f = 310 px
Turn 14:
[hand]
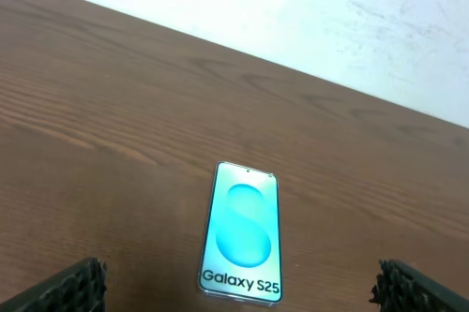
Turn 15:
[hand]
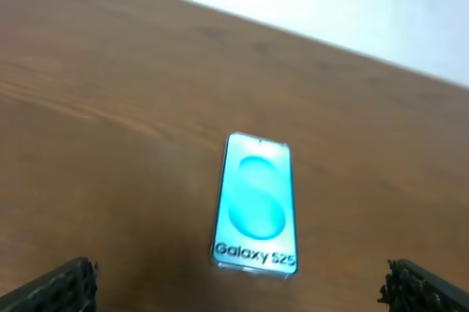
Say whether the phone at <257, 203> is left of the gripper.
No.
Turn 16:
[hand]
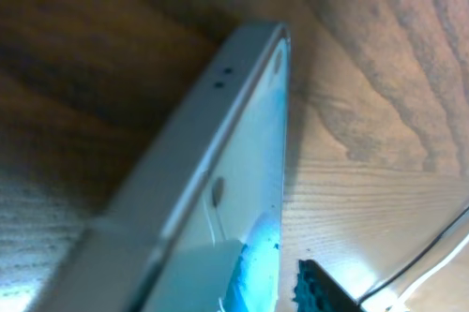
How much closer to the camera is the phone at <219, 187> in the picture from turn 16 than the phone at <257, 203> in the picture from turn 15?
8.2 in.
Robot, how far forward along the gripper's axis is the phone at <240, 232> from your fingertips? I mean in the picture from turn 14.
Approx. 5.9 in.
